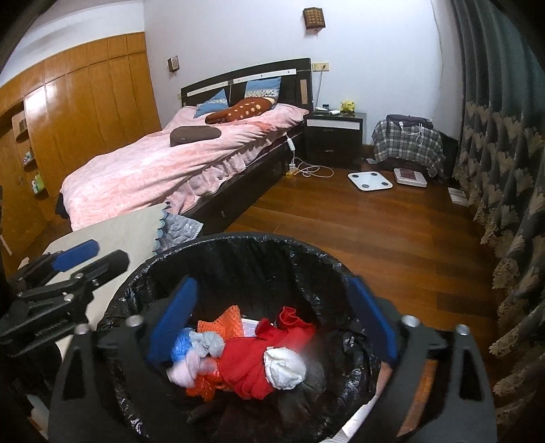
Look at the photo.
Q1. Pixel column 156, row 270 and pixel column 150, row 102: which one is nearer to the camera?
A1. pixel column 156, row 270

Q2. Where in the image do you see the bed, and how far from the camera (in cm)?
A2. column 153, row 170, 80.0 cm

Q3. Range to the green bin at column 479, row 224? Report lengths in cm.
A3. no green bin in this image

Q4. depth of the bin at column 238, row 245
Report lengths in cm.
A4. 34.2

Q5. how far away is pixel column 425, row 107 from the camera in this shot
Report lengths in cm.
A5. 126.2

